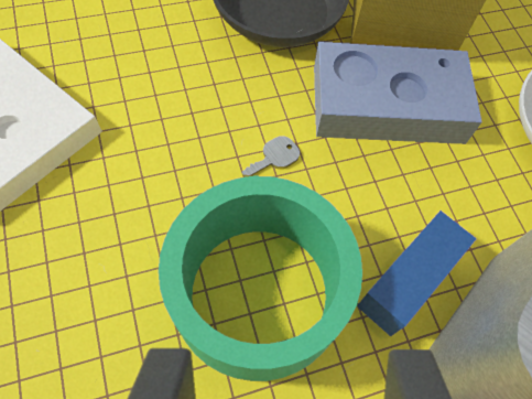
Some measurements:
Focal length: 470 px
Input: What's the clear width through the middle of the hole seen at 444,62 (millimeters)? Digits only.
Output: 8
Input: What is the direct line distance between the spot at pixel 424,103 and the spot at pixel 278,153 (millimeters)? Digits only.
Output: 100
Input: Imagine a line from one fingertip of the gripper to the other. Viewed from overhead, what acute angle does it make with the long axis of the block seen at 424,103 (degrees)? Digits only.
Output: 1
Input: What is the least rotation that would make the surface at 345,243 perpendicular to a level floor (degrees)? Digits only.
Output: 90
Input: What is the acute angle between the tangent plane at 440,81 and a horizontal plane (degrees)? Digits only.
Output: 0
